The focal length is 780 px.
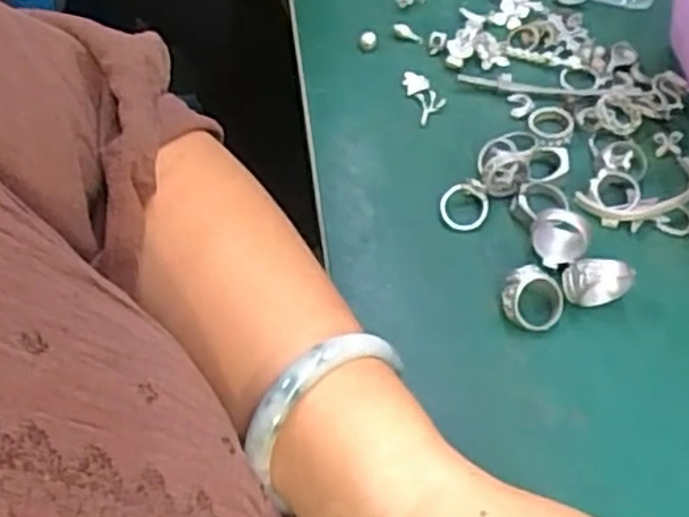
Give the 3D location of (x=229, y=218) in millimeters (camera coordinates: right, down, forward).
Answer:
(-43, -15, 290)

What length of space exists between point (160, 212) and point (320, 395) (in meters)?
0.09

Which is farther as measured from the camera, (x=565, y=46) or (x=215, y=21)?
(x=215, y=21)

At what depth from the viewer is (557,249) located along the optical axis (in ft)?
1.21

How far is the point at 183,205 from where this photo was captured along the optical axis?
0.29 metres

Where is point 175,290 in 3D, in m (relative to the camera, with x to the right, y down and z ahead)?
(-0.060, 0.012, 0.276)

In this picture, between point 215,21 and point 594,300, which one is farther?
point 215,21

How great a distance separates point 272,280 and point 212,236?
0.03 metres

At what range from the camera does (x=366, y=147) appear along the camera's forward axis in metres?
0.41

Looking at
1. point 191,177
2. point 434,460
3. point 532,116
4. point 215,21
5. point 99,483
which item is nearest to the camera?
point 99,483

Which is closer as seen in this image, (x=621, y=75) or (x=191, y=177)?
(x=191, y=177)

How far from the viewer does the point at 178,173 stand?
0.29 metres

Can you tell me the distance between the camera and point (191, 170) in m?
0.30

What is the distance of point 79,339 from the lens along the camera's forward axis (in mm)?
198

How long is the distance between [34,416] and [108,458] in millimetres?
21

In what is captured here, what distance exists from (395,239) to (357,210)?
2.6cm

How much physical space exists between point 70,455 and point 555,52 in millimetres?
356

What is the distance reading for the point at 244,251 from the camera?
283 millimetres

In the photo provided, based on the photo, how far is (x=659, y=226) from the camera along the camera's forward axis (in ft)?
1.25

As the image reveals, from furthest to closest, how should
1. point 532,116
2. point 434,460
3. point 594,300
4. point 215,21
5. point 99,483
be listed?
point 215,21
point 532,116
point 594,300
point 434,460
point 99,483

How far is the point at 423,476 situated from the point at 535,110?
253 millimetres

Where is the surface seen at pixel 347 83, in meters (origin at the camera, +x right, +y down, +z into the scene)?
(0.001, -0.097, 0.434)

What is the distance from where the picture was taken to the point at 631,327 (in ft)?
1.16
